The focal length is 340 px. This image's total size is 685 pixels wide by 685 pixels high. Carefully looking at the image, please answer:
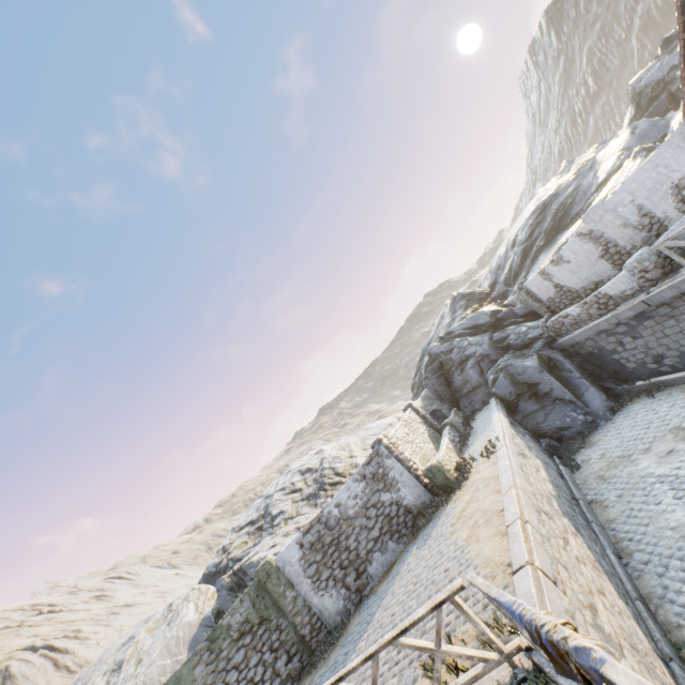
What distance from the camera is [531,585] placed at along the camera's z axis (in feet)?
17.1

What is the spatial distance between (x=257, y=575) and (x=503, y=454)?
9067 millimetres

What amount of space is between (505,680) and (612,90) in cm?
10948

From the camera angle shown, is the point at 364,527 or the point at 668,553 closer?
the point at 668,553

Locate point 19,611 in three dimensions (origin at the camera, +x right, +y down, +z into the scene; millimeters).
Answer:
(-48847, 40746, 51844)

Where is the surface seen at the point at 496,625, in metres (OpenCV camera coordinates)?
(2.32, 4.27, 5.16)

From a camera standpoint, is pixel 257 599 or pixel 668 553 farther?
pixel 257 599

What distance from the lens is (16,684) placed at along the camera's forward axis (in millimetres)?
28641

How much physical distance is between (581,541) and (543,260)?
64.0 feet

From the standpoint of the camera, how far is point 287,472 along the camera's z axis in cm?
2611

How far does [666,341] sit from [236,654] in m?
17.7

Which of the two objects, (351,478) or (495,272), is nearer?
(351,478)

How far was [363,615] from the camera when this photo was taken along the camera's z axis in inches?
409

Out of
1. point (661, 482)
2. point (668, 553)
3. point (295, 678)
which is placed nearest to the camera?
point (668, 553)

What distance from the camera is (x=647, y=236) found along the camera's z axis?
37.5 ft

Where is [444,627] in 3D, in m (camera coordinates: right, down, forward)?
(1.94, 5.41, 6.50)

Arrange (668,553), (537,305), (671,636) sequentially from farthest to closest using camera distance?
(537,305) → (668,553) → (671,636)

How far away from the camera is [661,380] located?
42.1 ft

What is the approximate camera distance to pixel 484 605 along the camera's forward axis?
19.8ft

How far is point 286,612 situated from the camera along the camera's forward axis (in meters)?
11.2

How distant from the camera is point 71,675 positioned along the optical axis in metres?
29.4

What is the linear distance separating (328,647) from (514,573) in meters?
8.20

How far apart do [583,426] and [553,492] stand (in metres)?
6.56
